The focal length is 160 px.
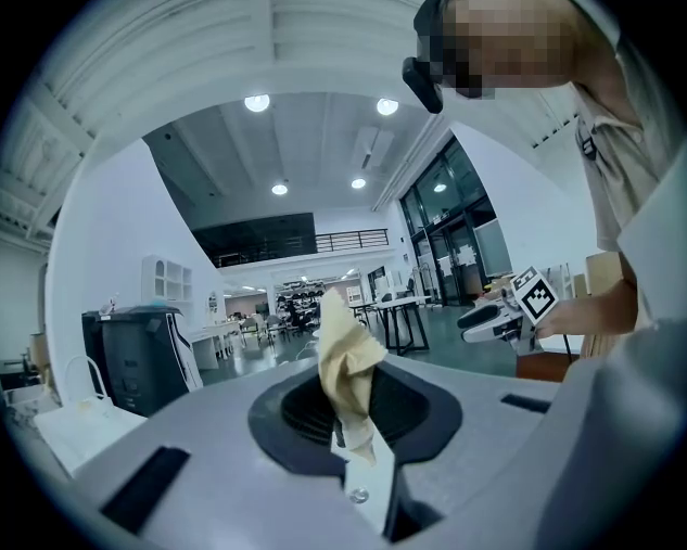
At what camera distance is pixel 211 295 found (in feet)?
11.056

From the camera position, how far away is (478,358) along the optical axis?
4.681 feet

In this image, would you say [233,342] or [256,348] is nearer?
[256,348]

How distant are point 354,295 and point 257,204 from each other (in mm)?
6774

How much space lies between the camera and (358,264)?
744.1 centimetres

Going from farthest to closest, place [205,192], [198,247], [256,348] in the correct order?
1. [205,192]
2. [256,348]
3. [198,247]

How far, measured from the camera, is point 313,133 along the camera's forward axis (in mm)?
4400

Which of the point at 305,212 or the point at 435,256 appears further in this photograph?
the point at 305,212

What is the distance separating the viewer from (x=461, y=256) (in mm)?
4088

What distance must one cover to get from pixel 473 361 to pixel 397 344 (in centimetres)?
97.3

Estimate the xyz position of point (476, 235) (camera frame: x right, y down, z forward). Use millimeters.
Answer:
(3468, -1016, 3487)

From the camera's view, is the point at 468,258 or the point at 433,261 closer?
the point at 468,258

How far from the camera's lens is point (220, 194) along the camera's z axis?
233.20 inches

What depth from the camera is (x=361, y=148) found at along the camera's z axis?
14.305 feet

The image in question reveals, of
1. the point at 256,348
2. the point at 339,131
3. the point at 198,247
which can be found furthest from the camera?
the point at 339,131

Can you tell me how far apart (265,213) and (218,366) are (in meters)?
6.024

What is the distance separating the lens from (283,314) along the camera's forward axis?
6.215 m

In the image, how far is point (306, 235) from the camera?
7.145 m

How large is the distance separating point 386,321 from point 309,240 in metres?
5.540

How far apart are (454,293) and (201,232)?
10.643m

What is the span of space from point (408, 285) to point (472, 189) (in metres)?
4.085

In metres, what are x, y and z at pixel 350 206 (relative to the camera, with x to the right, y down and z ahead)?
(0.295, -3.191, 7.279)

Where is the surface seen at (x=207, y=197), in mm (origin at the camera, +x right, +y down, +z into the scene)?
(-6076, -3422, 5724)
